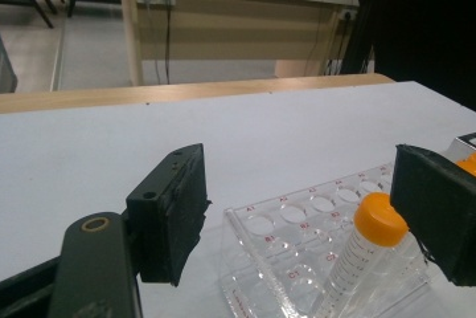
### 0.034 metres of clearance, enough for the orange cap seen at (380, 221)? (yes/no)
Yes.

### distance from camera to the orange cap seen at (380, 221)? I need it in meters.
0.106 metres.

